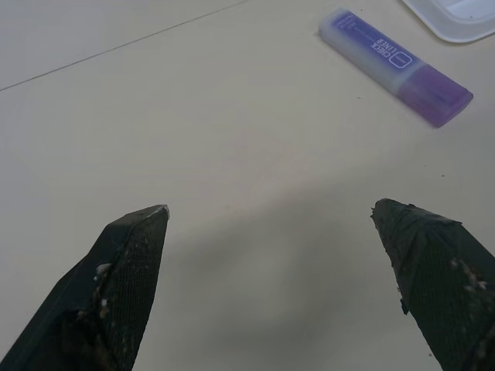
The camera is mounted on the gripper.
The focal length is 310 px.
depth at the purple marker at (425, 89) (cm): 18
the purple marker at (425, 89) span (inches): 4
